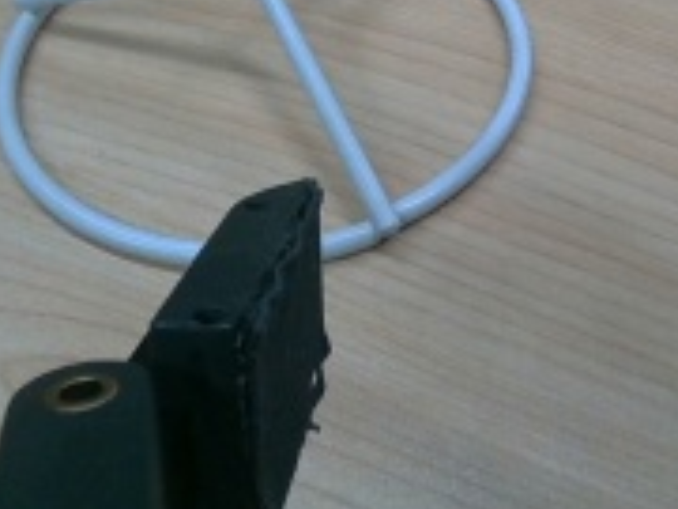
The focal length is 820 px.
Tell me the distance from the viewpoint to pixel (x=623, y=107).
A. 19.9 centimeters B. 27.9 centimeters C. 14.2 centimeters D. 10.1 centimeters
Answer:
A.
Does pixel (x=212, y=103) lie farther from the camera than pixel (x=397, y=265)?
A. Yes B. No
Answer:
A.
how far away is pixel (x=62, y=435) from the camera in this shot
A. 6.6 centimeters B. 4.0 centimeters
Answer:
A.
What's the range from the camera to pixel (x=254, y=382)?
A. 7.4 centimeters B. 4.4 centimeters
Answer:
A.
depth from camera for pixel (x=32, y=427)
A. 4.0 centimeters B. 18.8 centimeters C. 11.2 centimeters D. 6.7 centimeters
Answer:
D.
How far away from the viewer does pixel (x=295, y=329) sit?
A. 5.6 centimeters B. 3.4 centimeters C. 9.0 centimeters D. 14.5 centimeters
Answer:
C.
